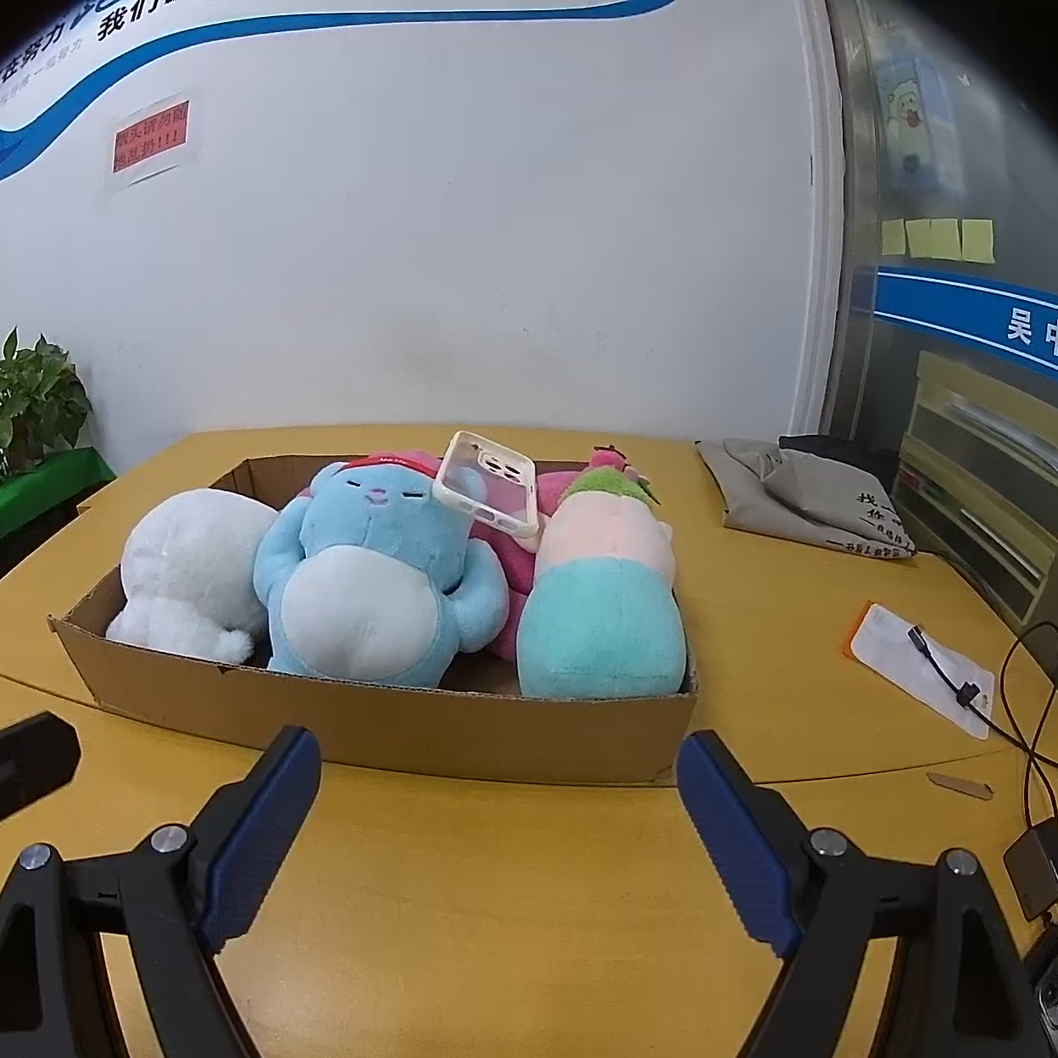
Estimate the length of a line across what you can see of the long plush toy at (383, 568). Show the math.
Actual span ≈ 18.1 cm
Endpoints: (256, 559), (504, 578)
Span in the image = sqrt((504 - 256)^2 + (578 - 559)^2) = 249 px
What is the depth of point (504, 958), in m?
0.21
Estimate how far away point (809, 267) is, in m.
0.75
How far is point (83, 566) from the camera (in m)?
0.52
